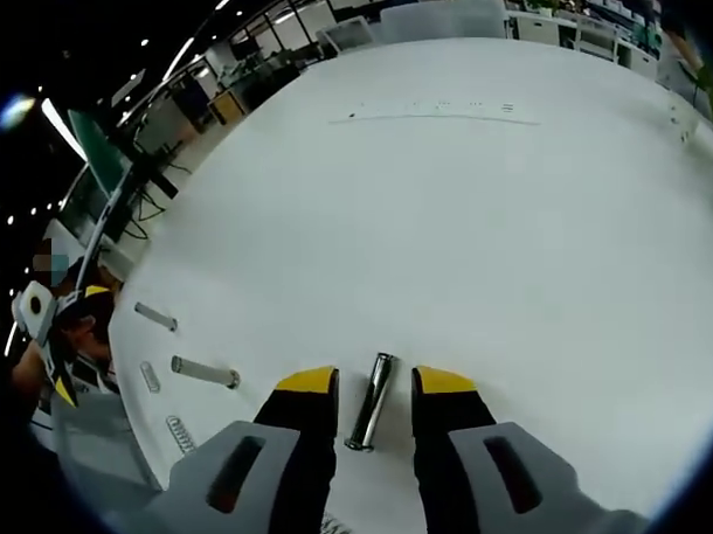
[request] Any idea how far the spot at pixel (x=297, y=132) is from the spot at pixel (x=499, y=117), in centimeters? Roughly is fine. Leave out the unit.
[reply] 32
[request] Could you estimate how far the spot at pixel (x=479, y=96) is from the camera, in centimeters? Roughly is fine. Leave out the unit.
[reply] 26
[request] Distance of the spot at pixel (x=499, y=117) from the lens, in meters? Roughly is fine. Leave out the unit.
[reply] 0.22
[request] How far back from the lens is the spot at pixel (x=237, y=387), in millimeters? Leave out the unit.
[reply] 169
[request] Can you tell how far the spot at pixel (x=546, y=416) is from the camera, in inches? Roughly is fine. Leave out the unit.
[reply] 3
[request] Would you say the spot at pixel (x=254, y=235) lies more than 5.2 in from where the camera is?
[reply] Yes.
